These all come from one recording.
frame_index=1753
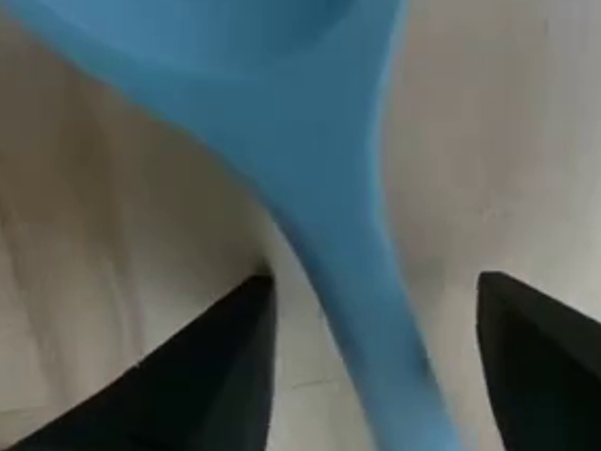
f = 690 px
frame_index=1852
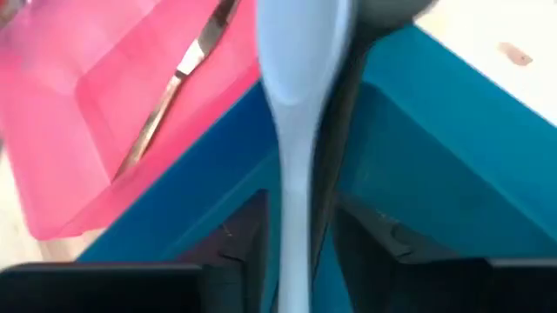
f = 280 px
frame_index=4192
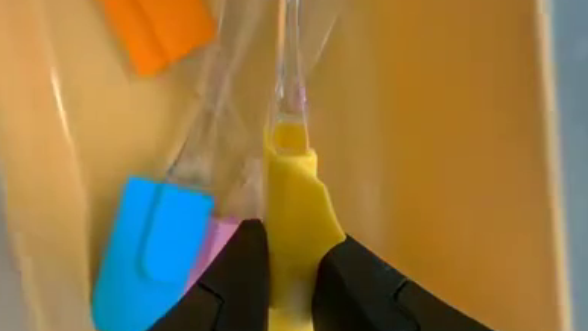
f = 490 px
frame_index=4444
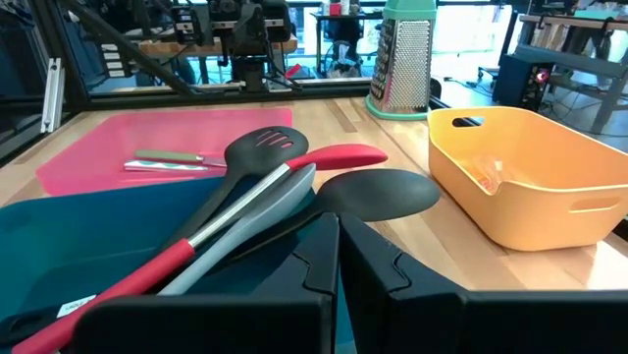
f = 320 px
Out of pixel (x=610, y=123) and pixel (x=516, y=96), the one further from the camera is pixel (x=516, y=96).
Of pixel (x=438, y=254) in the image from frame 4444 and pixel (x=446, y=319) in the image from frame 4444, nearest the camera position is pixel (x=446, y=319) in the image from frame 4444.
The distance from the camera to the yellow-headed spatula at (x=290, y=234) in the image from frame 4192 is 9 centimeters.
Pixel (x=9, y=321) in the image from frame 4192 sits 17 centimeters from the camera.
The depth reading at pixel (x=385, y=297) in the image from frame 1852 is 6 centimeters.
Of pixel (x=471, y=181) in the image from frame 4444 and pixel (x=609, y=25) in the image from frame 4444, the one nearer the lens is pixel (x=471, y=181) in the image from frame 4444.
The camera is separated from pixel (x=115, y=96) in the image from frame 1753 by 9 centimeters.
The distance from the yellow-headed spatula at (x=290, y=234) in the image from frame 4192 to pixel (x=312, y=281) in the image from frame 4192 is 1 centimeter.
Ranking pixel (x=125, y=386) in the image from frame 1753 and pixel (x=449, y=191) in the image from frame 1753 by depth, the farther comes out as pixel (x=449, y=191) in the image from frame 1753.
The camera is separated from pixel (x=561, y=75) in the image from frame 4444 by 305 centimeters.
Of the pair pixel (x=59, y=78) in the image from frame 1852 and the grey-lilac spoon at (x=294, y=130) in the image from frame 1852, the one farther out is pixel (x=59, y=78) in the image from frame 1852.
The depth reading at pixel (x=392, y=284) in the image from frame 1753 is 10 centimeters.
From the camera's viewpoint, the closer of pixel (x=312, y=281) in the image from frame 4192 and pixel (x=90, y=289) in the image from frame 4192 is pixel (x=312, y=281) in the image from frame 4192.
